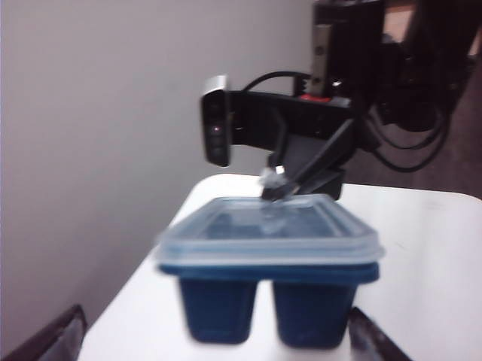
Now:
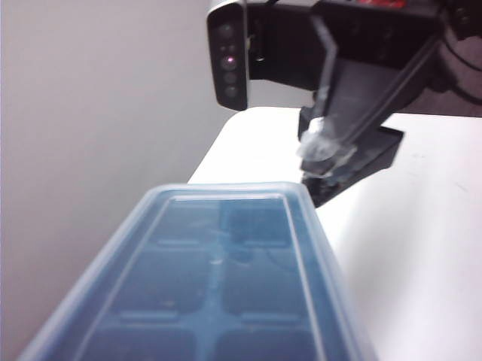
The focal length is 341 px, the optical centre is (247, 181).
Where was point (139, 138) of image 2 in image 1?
[104, 199]
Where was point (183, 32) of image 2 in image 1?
[153, 104]
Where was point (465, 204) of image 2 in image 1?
[405, 259]
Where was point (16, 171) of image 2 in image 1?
out of view
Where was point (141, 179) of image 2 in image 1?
[102, 240]
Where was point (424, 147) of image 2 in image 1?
[369, 211]
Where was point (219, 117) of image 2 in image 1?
[182, 181]
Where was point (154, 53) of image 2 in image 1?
[125, 121]
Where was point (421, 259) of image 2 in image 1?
[374, 306]
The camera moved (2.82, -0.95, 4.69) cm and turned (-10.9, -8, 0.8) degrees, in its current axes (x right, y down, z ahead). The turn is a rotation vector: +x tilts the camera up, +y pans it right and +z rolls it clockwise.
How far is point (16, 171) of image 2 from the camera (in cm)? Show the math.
Match in image 1: out of view, so can't triangulate
Estimated depth ~ 57.9 cm
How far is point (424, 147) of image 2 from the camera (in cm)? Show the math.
Match in image 1: (369, 211)
Lens distortion: small
Corrected for the turn = (369, 211) rotated by (10.9, 8, -0.8) degrees = (426, 143)
Shift in y = 143 - 147 = -4 px, too small to triangulate
Estimated depth ~ 41.2 cm
